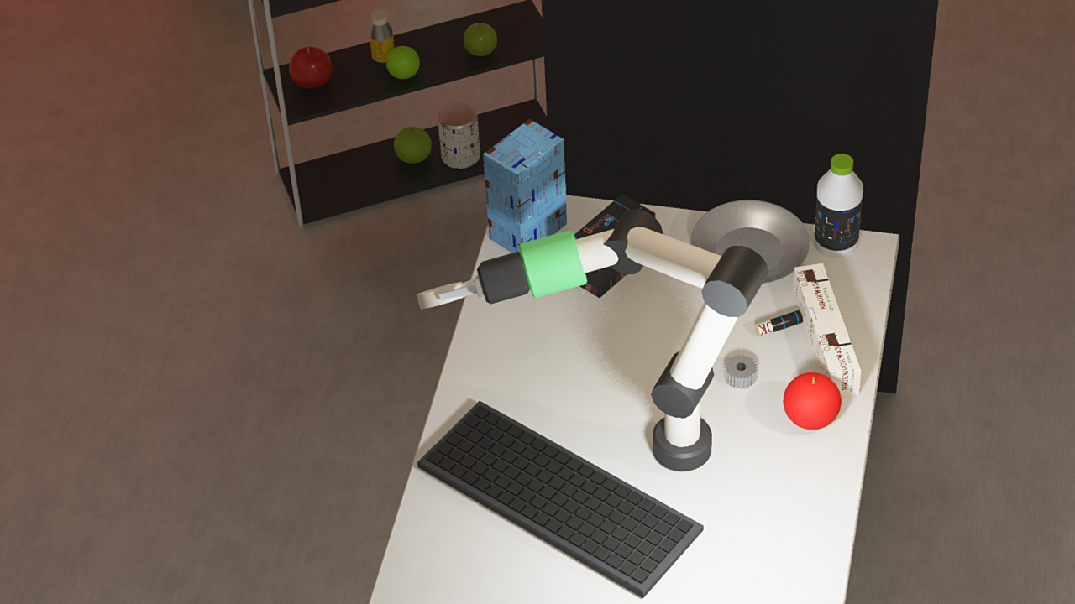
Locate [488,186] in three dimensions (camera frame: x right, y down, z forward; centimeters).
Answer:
(-6.8, -15.9, 328.7)

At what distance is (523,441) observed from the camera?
308.7cm

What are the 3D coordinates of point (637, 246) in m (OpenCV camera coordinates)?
(0.126, -0.071, 3.021)

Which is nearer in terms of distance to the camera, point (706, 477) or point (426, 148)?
point (706, 477)

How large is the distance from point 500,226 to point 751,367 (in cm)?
42.0

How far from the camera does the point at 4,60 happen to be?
15.784 feet

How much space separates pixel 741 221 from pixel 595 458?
1.542 feet

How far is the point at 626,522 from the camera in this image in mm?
2990

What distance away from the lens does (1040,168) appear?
14.709 ft

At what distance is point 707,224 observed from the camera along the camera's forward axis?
334.7cm

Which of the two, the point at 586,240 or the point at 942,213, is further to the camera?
the point at 942,213

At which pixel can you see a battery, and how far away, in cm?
(778, 323), 321.3 cm

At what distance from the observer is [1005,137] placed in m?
4.545

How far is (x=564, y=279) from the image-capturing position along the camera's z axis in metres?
3.064

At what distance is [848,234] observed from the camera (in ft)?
10.776

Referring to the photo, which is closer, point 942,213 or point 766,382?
point 766,382

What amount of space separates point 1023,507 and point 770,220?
874 mm

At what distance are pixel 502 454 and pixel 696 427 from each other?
0.254 meters
